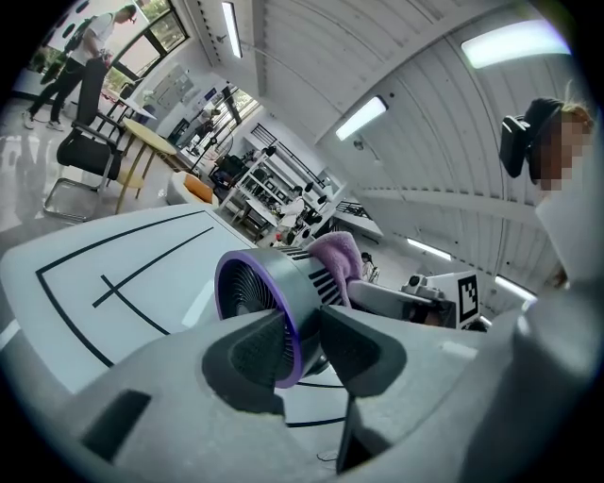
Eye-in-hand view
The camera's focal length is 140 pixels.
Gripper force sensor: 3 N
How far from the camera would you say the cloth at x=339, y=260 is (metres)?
Approximately 0.15 metres.
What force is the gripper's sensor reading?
The gripper's force sensor reads 3 N.
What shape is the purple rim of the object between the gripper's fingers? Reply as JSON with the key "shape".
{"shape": "round"}
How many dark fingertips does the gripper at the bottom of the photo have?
The gripper has two dark fingertips.
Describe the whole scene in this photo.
A gripper with two dark fingertips is at a silver and purple ringed object above a white work surface, with a fluffy purple cloth just behind it. The surroundings are a bright indoor room with chairs, tables, shelves and ceiling lights. Several people are in the room, including one close by on the right wearing a device on their head.
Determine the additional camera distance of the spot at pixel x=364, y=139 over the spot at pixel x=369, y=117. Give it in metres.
Approximately 0.87 metres.
